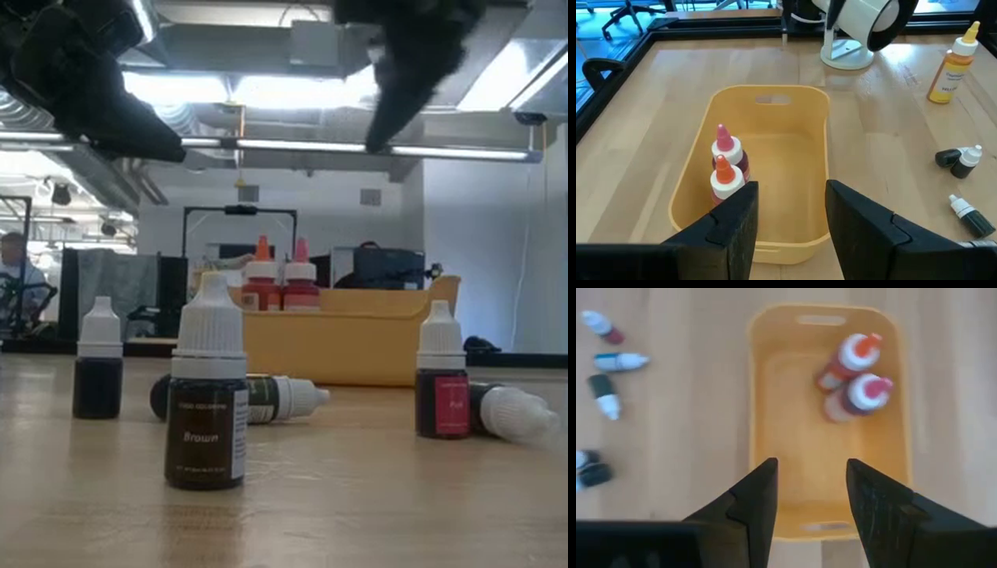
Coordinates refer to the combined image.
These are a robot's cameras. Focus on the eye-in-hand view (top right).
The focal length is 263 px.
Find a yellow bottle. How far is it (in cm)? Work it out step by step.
Position in the image: (953, 72)
Opposite edges: (944, 56), (968, 68)
Apparent size = √((968 - 944)² + (68 - 56)²) = 27 px
True size ≈ 3.6 cm
Distance from the camera = focal length × true size / apparent size = 263 × 3.6 / 27 = 35.1 cm
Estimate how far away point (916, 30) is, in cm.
58.4
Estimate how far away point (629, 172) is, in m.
0.359
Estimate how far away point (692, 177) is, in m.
0.267
